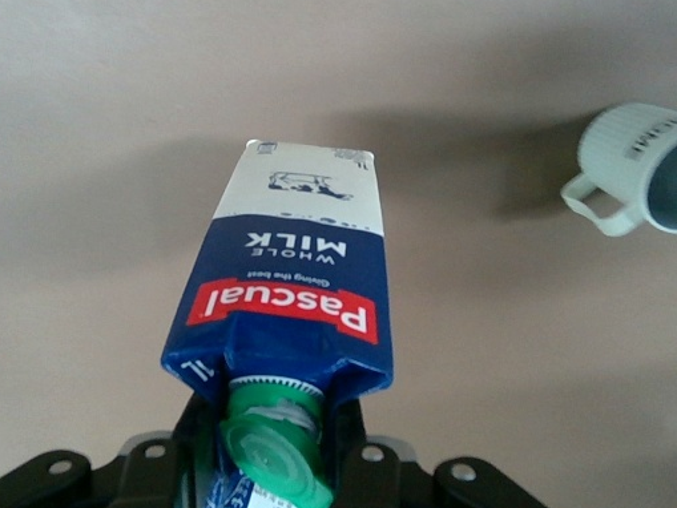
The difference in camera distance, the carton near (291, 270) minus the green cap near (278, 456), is 3 centimetres.
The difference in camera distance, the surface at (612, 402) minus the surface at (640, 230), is 10 centimetres.
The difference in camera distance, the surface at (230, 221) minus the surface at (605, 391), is -40 centimetres.
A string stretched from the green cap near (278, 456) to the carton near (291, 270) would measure 6 centimetres.
